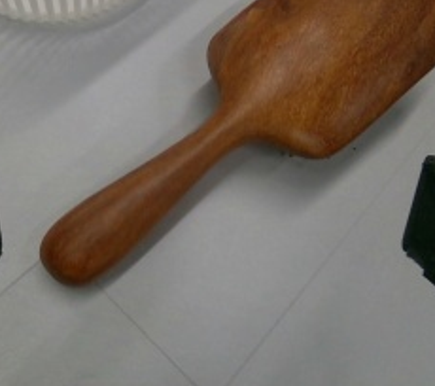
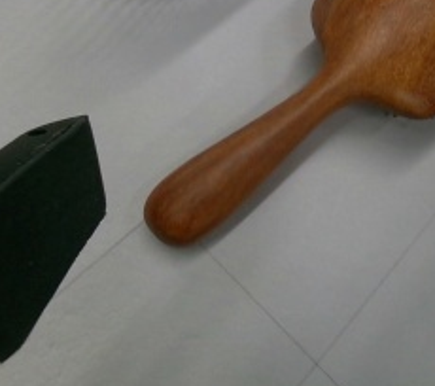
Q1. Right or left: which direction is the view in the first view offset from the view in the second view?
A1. right

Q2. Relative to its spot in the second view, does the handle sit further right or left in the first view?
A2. left

